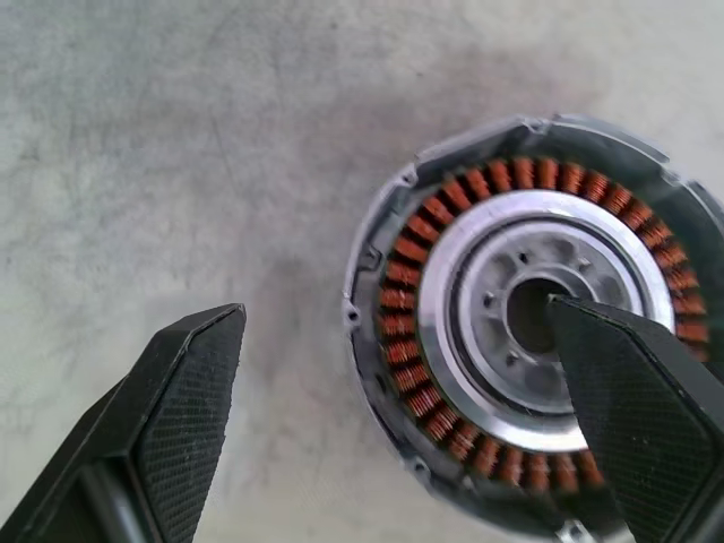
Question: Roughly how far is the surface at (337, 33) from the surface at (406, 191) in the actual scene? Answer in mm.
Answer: 68

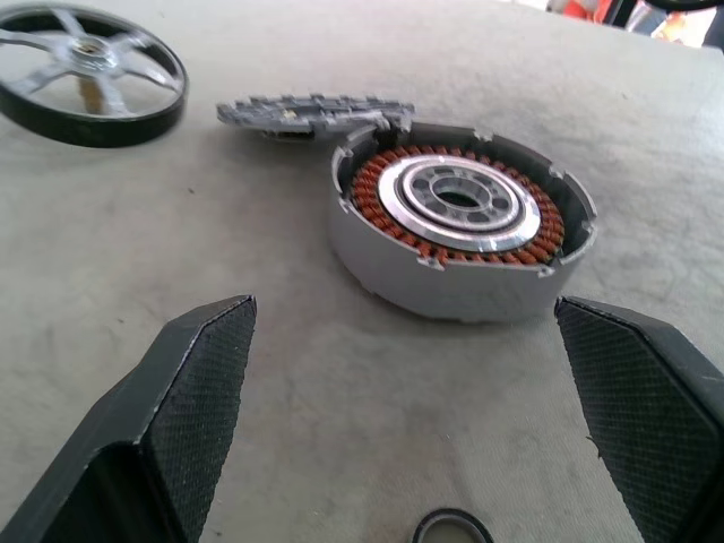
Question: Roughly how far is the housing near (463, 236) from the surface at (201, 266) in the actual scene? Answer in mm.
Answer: 91

